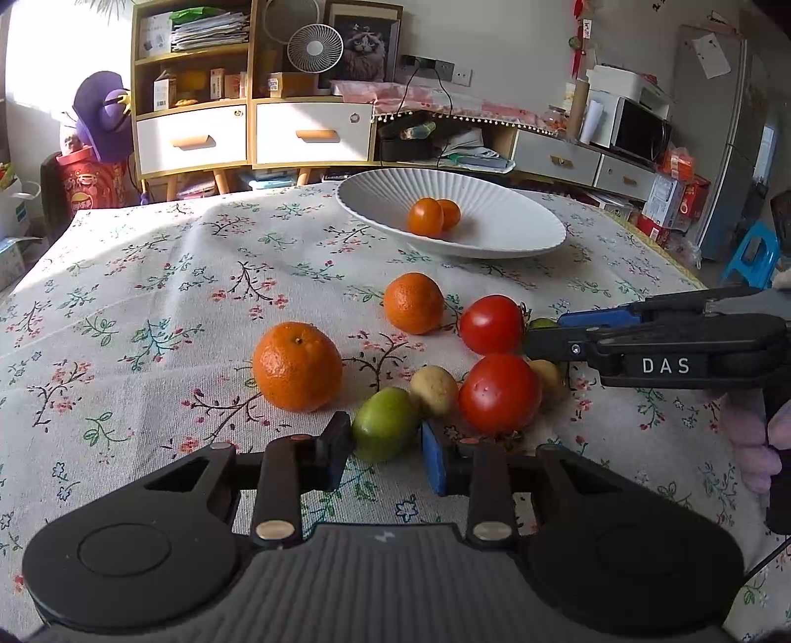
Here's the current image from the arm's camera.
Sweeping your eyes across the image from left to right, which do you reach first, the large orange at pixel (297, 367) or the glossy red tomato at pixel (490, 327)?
the large orange
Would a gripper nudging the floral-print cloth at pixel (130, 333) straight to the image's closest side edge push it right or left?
left
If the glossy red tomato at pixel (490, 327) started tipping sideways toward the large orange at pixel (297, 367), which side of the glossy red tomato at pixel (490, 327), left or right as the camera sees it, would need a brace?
left
